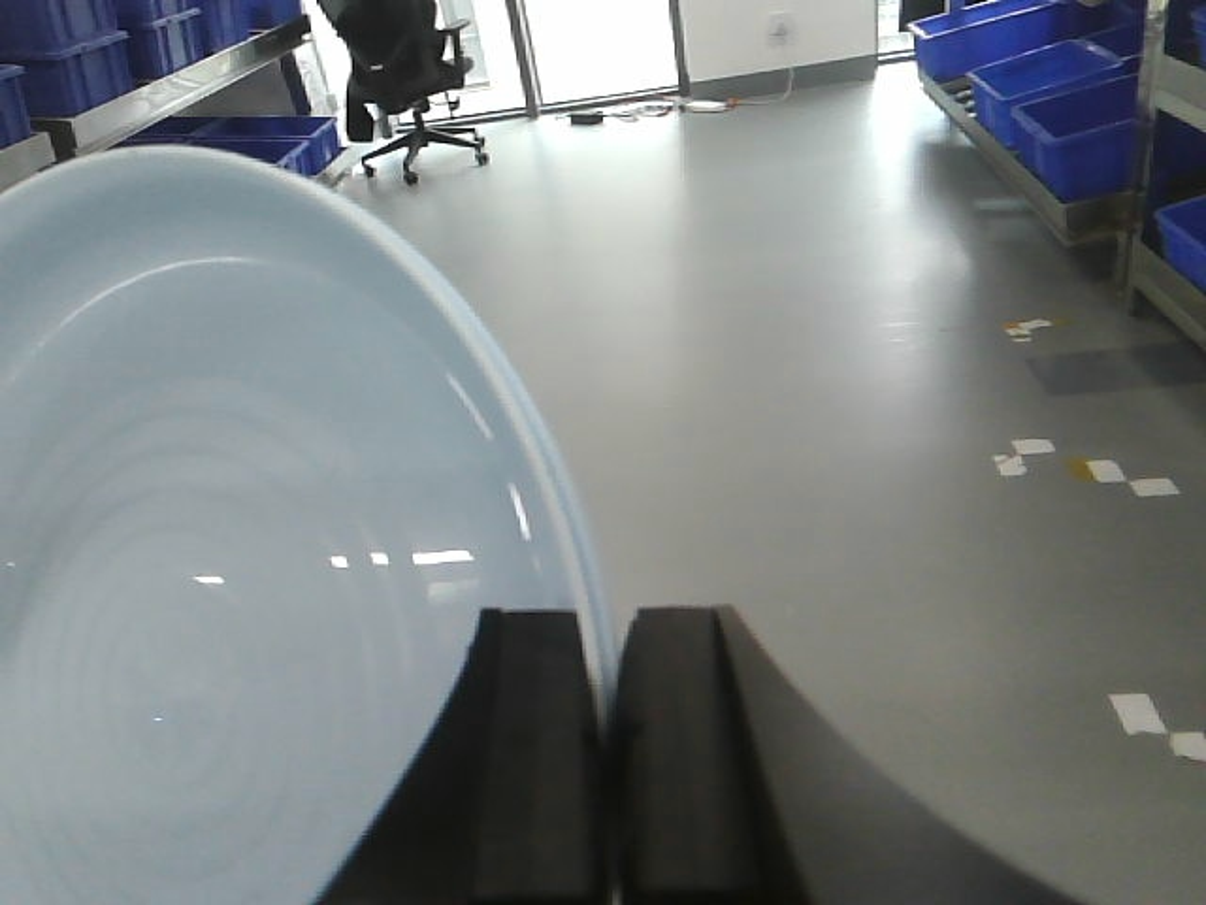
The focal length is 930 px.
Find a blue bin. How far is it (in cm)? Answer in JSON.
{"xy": [1061, 66], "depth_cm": 296.5}
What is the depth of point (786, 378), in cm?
222.8
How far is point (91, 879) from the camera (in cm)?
22.5
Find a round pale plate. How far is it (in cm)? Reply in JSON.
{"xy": [277, 462], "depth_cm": 24.7}
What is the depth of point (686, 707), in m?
0.10
